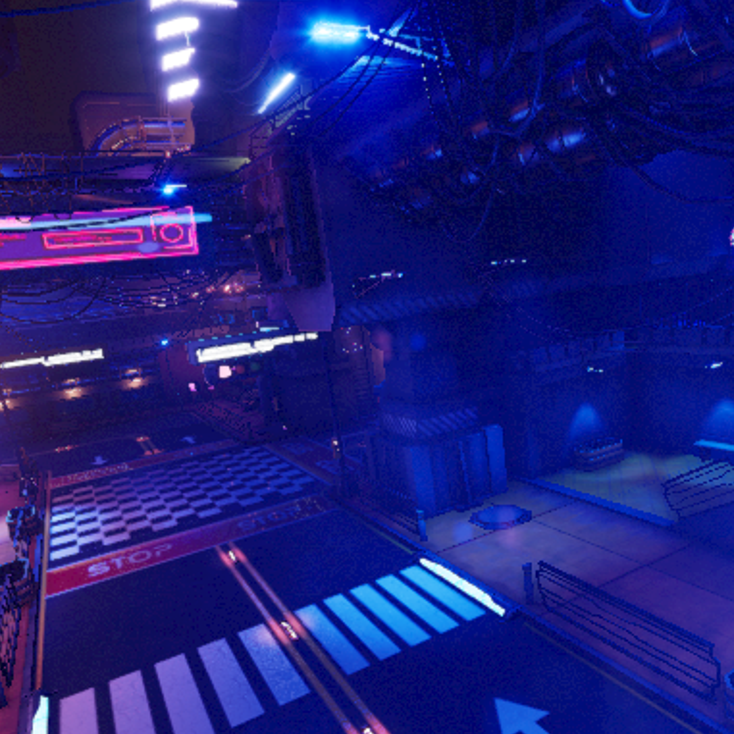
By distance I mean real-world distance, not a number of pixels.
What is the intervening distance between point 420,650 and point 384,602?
8.97ft

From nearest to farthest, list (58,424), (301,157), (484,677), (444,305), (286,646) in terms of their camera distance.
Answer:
1. (484,677)
2. (286,646)
3. (301,157)
4. (444,305)
5. (58,424)

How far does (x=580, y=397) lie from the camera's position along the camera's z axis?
24.9m

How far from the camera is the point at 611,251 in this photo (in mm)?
26119

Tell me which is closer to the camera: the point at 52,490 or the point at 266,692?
the point at 266,692

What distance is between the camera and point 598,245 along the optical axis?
2624 cm

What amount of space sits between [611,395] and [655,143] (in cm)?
1589

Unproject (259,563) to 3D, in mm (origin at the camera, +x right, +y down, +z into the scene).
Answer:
(-3541, 6715, 20849)

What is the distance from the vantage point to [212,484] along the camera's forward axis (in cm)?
3159

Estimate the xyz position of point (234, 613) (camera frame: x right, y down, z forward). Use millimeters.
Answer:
(-3718, 7118, 17607)

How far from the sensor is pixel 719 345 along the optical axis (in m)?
22.2

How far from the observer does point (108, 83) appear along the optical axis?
85695 mm

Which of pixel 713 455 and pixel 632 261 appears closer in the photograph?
pixel 713 455

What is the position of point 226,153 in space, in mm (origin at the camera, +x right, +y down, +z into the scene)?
(-8129, -12618, 39750)

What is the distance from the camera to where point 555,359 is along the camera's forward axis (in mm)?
24284

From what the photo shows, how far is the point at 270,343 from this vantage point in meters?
24.7

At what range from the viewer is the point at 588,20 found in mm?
10177

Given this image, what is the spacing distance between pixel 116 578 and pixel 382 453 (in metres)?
10.2

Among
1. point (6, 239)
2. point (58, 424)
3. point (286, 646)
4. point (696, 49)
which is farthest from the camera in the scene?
point (58, 424)

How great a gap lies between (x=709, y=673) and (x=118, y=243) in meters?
34.4

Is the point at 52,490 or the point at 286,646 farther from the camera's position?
the point at 52,490

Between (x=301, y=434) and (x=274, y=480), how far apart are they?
9.71m

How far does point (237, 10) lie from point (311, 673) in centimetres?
4059
